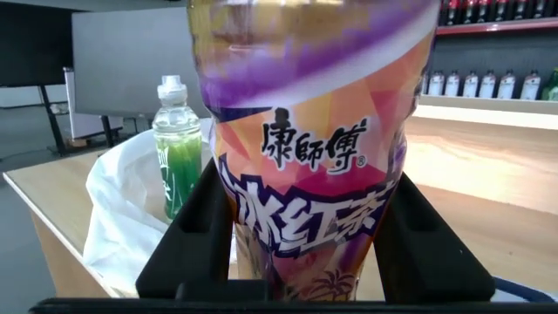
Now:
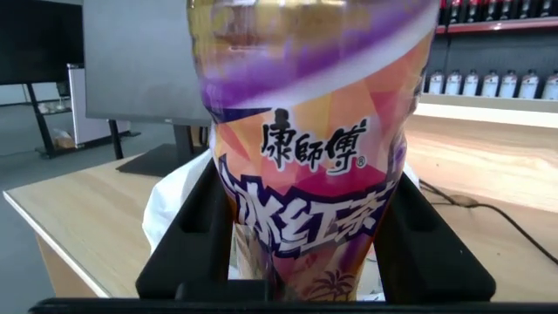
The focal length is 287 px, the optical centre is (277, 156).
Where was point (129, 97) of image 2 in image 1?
[113, 96]
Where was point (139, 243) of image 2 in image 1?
hidden
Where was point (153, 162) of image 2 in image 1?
hidden
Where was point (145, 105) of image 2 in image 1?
[125, 103]
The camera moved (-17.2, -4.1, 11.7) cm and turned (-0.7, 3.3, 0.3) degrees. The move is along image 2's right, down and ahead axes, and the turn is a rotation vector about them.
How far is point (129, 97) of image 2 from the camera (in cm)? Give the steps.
In image 1: (113, 96)
Lens distortion: small
Without the rotation = (113, 96) rotated by (0.7, -3.3, -0.3) degrees = (89, 91)
Disparity in x = 89 − 129 = -40 px
Pixels from centre = 89 − 277 = -188 px
Depth = (focal length × move right − pixels from centre × move ahead) ÷ disparity = (287 × (-17.2) − (-188) × 11.7) ÷ (-40) = (-4936.4 − (-2199.6)) ÷ (-40) = -2736.8 ÷ (-40) = 68.4 cm
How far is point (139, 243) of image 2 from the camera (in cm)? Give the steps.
In image 1: hidden, so can't triangulate
Depth by eye ≈ 40.9 cm
